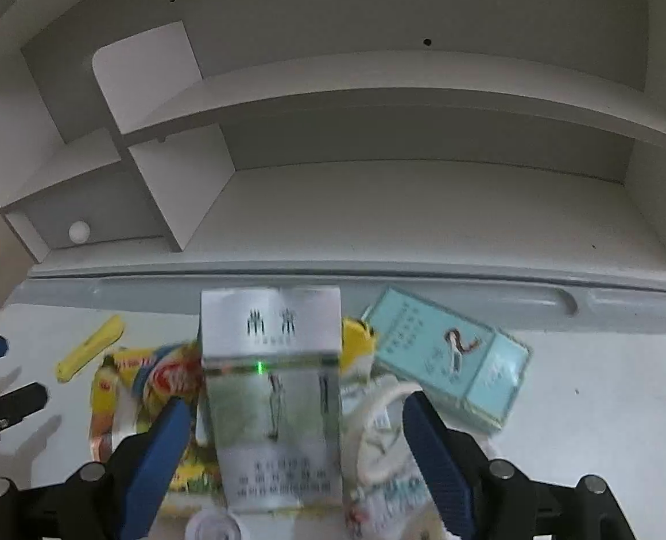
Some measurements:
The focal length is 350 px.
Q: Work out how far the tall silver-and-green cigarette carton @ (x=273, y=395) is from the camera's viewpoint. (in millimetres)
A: roughly 131 mm
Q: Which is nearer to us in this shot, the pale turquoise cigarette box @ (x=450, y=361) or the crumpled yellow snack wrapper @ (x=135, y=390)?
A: the crumpled yellow snack wrapper
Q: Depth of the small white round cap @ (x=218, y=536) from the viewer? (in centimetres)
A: roughly 12.9 cm
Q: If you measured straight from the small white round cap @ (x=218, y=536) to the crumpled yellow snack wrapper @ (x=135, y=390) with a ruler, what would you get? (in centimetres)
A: roughly 8.4 cm
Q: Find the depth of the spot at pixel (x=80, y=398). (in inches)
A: roughly 7.9 in
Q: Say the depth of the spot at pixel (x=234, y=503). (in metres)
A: roughly 0.128 m
